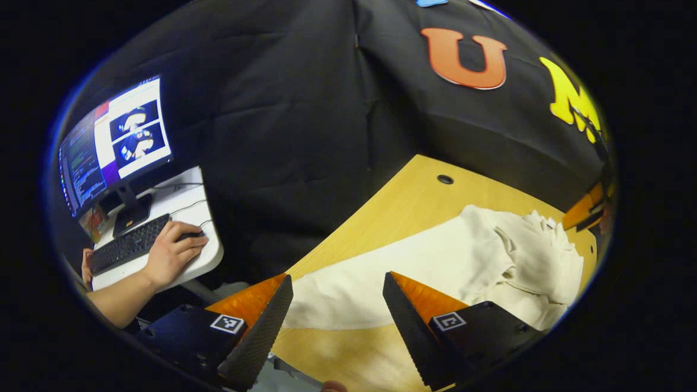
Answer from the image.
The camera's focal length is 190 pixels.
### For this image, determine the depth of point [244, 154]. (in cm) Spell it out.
Sixty-three centimetres.

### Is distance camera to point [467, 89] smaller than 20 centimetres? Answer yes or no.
No.

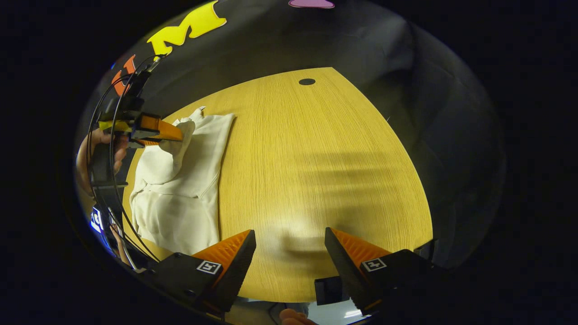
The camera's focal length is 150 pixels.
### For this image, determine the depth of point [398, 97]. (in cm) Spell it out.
Forty-eight centimetres.

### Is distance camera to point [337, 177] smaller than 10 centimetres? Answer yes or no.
No.

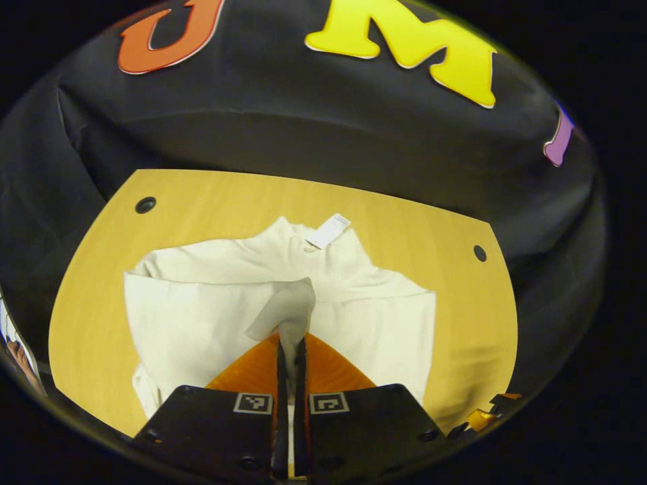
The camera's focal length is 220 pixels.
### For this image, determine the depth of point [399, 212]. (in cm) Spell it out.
Forty-nine centimetres.

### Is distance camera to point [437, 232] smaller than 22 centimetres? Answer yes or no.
No.

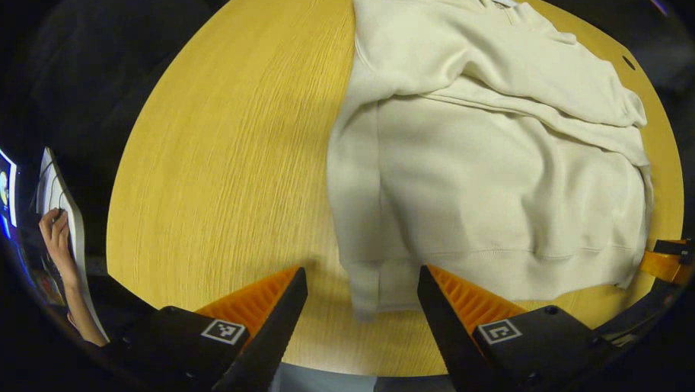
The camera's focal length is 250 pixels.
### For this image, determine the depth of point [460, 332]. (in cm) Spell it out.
Eight centimetres.

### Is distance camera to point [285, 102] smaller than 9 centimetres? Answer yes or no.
No.

